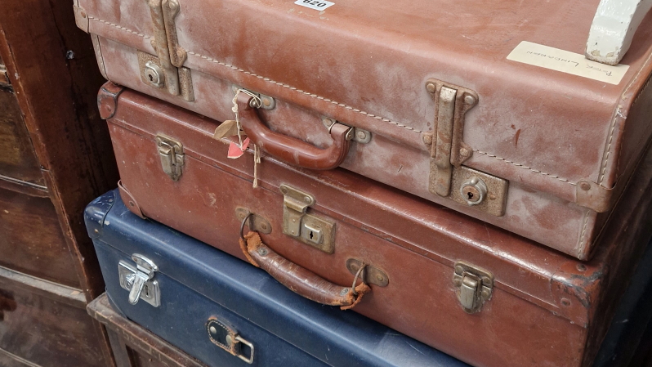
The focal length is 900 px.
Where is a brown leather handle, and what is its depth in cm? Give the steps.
Pixel: (301, 275)
Edges: (238, 243), (359, 303)
Size in the image = sqrt((359 - 238)^2 + (303 - 243)^2) = 135 px
Physical size ≈ 14.4 cm
Depth = focal length * physical size / size in the image = 900 * 14.4 / 135 = 96.0 cm
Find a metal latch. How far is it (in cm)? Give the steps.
Pixel: (457, 154)
Edges: (433, 78), (477, 209)
Size in the image = sqrt((477 - 433)^2 + (209 - 78)^2) = 138 px
Physical size ≈ 12.5 cm
Depth = focal length * physical size / size in the image = 900 * 12.5 / 138 = 81.5 cm
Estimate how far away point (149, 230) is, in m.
1.132
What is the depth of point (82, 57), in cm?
114.2
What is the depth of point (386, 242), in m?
0.910
